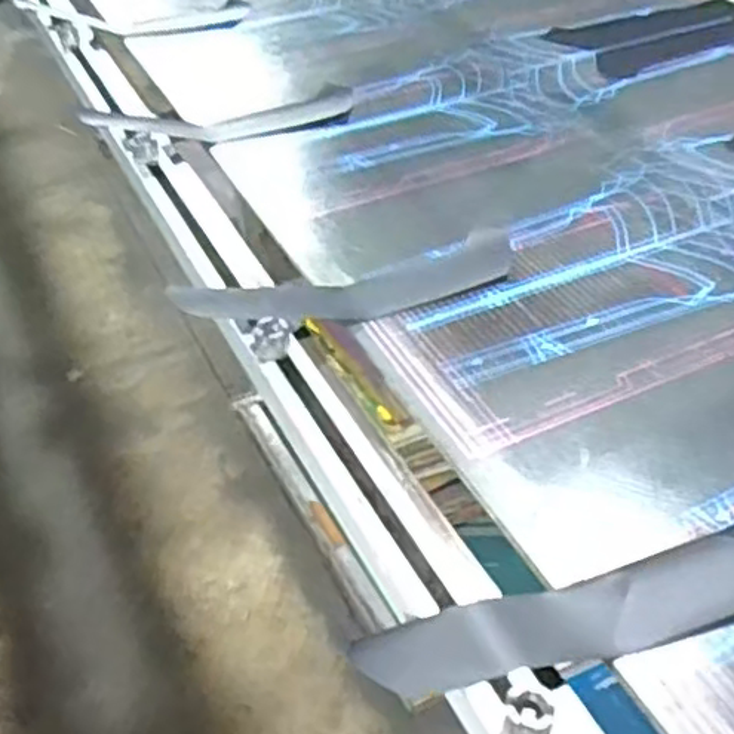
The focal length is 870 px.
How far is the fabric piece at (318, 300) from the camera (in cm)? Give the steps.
Opposite edges: (182, 311), (513, 251)
Actual span ≈ 38.2 cm
Span in pixels = √((513 - 182)² + (311 - 251)²) = 336 px
Depth = focal length · actual span / span in pixels = 870 · 38.2 / 336 = 98.9 cm
